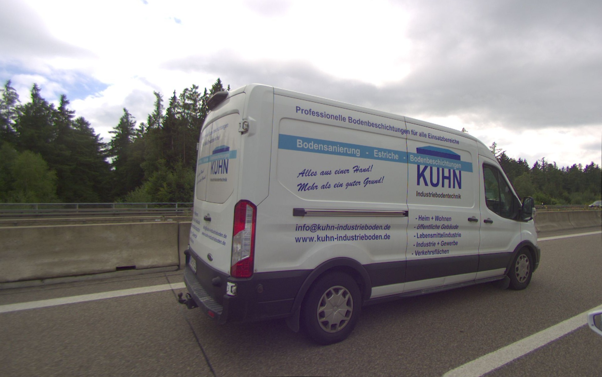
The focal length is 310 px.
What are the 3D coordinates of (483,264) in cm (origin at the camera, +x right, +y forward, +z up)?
(377, 648, -148)

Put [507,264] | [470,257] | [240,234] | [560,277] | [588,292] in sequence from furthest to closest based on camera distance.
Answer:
[470,257] > [507,264] > [560,277] > [588,292] > [240,234]

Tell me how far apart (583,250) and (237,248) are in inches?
399

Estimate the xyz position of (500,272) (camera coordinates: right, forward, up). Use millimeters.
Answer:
(3763, 5894, -1495)

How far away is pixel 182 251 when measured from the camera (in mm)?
2332

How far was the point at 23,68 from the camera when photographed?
190 centimetres

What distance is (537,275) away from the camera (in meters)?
5.78

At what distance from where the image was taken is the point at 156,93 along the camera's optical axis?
2272 millimetres

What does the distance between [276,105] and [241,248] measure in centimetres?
126

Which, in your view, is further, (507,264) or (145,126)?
(507,264)

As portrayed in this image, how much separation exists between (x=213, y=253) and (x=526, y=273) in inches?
240

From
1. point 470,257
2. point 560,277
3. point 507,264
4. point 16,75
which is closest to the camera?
point 16,75

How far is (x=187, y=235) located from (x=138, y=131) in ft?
2.63

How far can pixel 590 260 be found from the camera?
713cm

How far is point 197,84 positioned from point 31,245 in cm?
149

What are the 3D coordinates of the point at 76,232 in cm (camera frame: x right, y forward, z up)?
(-147, 199, -26)

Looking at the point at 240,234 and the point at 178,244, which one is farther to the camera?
the point at 240,234

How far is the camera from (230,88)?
8.47ft

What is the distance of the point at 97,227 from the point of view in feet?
6.64

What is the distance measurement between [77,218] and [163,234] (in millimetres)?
529

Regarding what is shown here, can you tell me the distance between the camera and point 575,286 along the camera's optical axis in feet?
16.7

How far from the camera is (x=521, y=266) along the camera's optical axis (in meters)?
6.39
